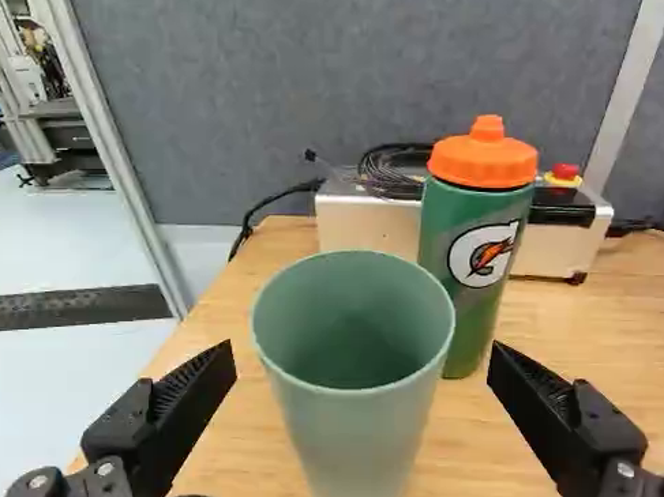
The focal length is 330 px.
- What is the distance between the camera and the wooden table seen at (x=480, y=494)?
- 20.3 centimeters.
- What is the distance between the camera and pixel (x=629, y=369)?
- 27.4 centimeters.
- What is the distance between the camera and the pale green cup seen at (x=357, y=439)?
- 12.0 centimeters.
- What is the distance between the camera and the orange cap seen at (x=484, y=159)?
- 19.0 centimeters.
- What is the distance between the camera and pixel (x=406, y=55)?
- 49.4 centimeters.
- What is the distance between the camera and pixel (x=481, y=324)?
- 25.2 centimeters.
